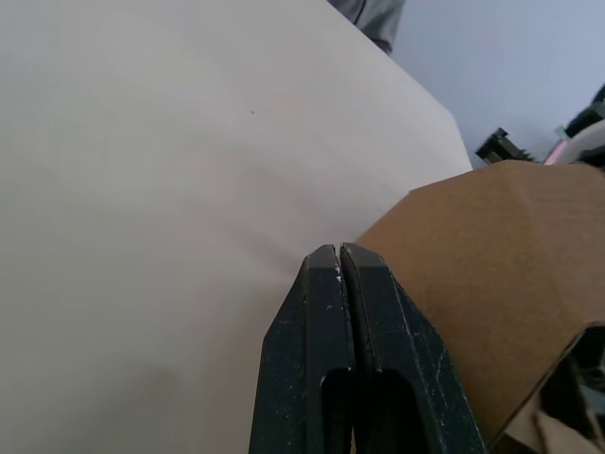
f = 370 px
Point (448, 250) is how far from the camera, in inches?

4.1 in

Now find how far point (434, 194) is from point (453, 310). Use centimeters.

4.8 cm

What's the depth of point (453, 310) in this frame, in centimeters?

9.1 cm

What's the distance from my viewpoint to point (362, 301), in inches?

2.7 in

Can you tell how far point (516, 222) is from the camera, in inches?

3.7 in

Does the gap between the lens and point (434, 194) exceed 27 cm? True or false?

false

